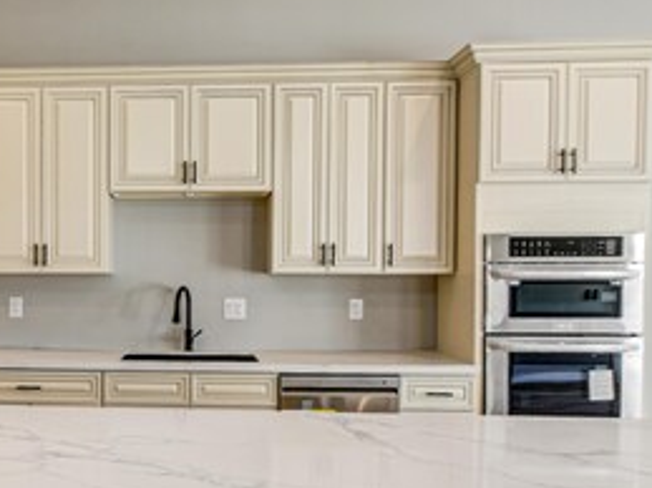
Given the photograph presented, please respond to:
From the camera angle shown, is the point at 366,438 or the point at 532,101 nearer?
the point at 366,438

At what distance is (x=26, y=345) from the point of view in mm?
3815

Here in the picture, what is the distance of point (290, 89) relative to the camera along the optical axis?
377 cm

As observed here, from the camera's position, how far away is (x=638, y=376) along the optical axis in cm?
362

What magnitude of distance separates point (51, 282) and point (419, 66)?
225cm

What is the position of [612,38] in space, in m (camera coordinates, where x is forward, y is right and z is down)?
(4.05, 1.36, -1.01)

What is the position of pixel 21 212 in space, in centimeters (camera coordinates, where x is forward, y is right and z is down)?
(355, -159, -17)

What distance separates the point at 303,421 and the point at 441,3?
9.30 feet

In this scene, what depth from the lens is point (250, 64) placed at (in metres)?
3.92

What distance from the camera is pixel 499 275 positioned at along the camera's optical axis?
356cm

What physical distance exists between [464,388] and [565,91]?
56.6 inches

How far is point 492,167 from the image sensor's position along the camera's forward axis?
143 inches

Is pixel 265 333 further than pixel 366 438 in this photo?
Yes

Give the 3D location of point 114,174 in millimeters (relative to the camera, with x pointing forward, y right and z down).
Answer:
(3616, -1098, -359)

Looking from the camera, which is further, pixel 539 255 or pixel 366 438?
pixel 539 255

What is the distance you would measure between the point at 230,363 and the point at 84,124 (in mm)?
1439

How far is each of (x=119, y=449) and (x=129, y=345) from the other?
2343mm

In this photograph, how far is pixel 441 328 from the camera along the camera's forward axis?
4079 mm

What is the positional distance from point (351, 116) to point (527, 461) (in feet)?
7.71

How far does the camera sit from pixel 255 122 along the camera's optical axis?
374cm

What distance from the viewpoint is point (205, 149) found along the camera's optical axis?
3.70 meters
